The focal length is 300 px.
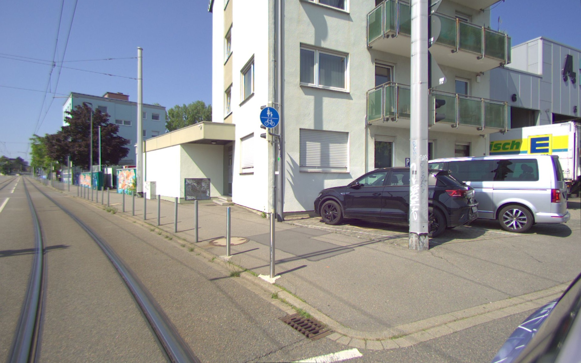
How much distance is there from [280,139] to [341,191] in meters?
2.37

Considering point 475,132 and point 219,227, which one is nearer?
point 219,227

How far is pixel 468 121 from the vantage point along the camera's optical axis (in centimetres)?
1143

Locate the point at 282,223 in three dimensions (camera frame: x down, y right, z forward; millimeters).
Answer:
(1256, -123, 8625)

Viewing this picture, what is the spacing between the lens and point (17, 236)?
7495mm

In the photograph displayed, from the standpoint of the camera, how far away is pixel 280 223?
8.64 metres

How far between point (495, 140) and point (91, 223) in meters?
18.1

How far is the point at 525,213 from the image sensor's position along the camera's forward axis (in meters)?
7.44

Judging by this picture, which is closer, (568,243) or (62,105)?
(568,243)

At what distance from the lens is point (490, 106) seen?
11959 millimetres

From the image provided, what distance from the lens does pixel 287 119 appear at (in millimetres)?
9722

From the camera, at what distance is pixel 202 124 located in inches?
499

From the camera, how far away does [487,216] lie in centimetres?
804

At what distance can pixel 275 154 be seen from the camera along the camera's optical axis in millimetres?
9386

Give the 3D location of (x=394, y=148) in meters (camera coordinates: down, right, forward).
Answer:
(-1.13, 4.21, 11.77)

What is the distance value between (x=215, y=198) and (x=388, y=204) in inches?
403

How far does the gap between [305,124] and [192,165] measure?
740cm

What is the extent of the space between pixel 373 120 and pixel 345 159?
5.45 ft

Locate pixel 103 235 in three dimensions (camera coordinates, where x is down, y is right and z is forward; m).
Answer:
(1.41, -4.67, 7.69)

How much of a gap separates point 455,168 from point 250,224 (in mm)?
5521

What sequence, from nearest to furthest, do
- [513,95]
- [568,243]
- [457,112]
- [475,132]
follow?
1. [568,243]
2. [457,112]
3. [475,132]
4. [513,95]

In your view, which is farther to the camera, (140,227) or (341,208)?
(140,227)

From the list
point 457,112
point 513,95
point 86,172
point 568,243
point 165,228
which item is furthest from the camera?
point 86,172
